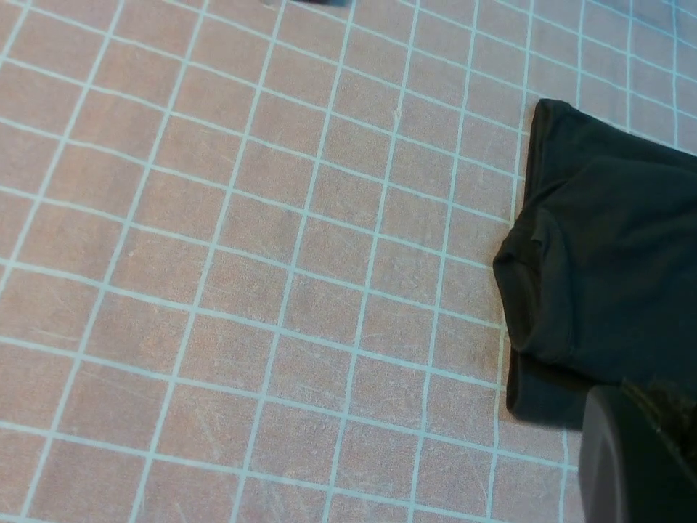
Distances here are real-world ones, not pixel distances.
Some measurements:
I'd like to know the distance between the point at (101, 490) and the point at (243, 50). Around 28.2 cm.
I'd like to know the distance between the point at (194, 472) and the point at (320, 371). Around 8.5 cm.
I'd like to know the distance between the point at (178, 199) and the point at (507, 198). Around 22.4 cm.
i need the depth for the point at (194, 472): Around 34.1 cm.
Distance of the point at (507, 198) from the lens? Around 46.2 cm.
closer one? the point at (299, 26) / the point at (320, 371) The point at (320, 371).
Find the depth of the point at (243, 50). Around 44.5 cm.
